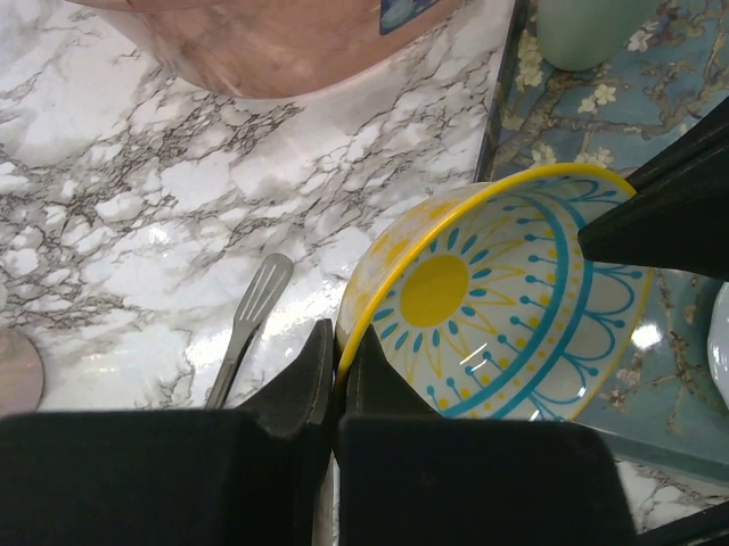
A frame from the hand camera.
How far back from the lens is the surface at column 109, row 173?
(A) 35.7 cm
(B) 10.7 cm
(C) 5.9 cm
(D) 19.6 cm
A

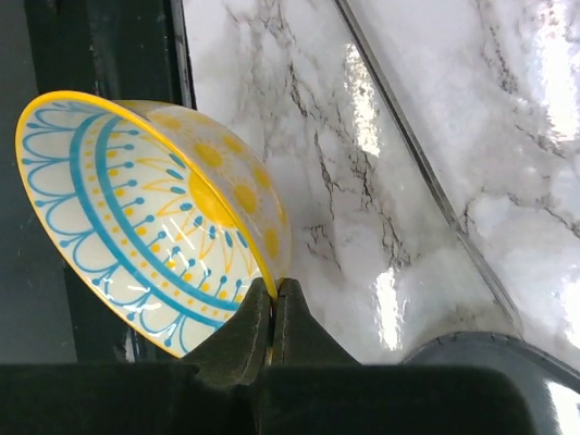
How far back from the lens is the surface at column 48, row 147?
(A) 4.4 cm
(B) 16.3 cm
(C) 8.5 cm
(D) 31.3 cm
B

